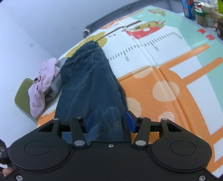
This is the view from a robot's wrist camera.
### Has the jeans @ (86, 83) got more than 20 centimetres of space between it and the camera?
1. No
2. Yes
2.

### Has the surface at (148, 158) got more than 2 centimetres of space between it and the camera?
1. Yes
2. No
1.

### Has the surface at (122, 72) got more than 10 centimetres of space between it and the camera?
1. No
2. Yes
2.

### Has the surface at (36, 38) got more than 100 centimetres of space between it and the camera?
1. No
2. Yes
2.

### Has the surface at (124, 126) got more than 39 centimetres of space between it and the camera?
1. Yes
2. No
2.

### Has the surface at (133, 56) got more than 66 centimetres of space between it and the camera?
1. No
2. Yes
1.

